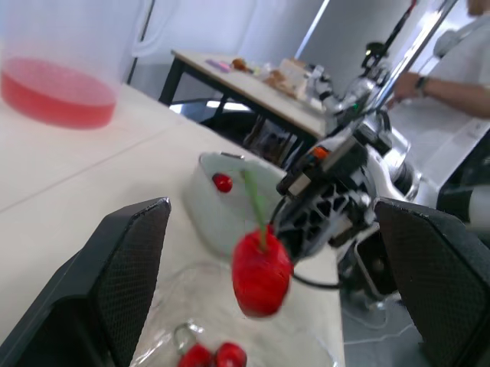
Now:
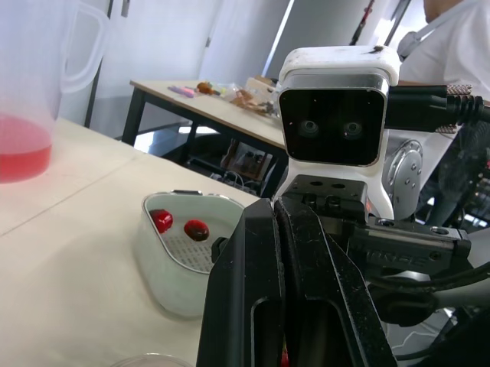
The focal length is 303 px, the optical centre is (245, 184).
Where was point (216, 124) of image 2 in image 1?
[247, 101]
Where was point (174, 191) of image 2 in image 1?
[222, 153]
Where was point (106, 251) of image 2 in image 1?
[162, 196]
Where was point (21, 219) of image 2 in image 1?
[95, 161]
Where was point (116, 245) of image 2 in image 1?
[170, 192]
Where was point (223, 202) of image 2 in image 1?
[261, 169]
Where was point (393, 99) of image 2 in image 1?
moved
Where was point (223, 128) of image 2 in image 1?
[254, 105]
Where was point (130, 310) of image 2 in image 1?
[184, 242]
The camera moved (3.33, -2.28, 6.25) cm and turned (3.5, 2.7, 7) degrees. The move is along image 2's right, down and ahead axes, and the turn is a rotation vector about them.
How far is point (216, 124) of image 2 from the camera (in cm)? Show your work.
Same point in image 1: (247, 101)
Lens distortion: small
Without the rotation = (247, 101) rotated by (-3.5, -2.7, -7) degrees = (224, 122)
Disparity in x = 224 - 216 = 8 px, too small to triangulate
Estimated depth ≈ 118.1 cm
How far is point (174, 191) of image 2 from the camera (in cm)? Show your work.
Same point in image 1: (222, 153)
Lens distortion: small
Without the rotation = (222, 153) rotated by (-3.5, -2.7, -7) degrees = (205, 175)
Disparity in x = 205 - 174 = 31 px
Pixels from centre = 205 - 245 = -40 px
Depth = (focal length · move right - pixels from centre · move ahead) / disparity = (303 · 3.33 - (-40) · 6.25) / 31 = (1008.99 - (-250)) / 31 = 1258.99 / 31 = 40.6 cm
